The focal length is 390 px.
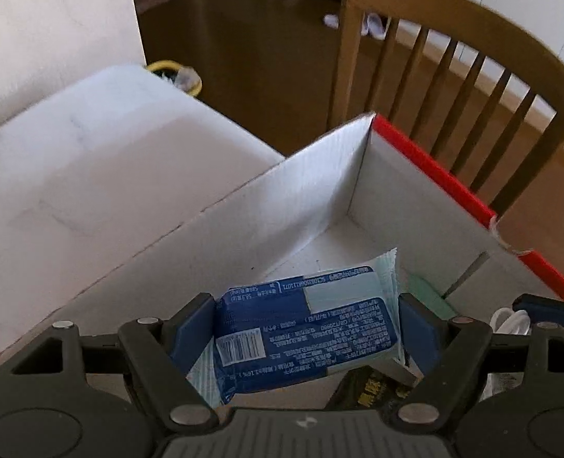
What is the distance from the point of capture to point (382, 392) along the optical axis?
209 mm

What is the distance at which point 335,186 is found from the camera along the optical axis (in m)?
0.25

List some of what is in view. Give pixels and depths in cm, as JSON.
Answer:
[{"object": "white table", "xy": [50, 199], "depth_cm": 31.0}]

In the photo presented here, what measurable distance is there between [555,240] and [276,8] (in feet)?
6.00

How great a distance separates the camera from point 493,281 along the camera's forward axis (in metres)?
0.21

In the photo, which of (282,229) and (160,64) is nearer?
(282,229)

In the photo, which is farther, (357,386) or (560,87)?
(560,87)

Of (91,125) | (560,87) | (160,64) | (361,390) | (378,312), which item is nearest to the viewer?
(378,312)

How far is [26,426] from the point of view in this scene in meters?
0.05

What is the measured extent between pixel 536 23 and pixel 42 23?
5.733 feet

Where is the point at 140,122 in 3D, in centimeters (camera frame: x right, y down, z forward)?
(-14.3, -10.5, 36.1)

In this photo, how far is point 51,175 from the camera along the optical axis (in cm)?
32.3

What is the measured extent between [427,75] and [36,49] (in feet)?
5.16

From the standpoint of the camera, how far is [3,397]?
58mm

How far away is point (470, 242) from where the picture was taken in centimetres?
20.6

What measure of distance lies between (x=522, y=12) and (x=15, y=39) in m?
1.78

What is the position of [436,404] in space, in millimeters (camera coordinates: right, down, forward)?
(27, 32, 62)

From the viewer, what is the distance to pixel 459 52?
1.53 metres
